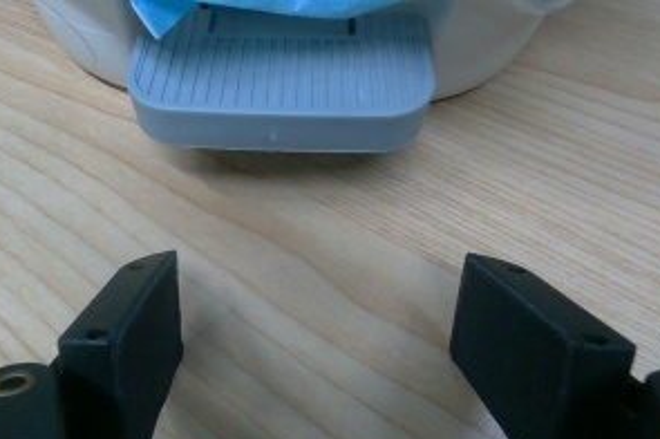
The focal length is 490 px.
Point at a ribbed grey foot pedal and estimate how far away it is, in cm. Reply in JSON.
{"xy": [251, 81], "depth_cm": 10.7}
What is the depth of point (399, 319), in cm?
11.1
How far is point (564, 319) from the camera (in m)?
0.068
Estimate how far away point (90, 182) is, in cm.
13.1
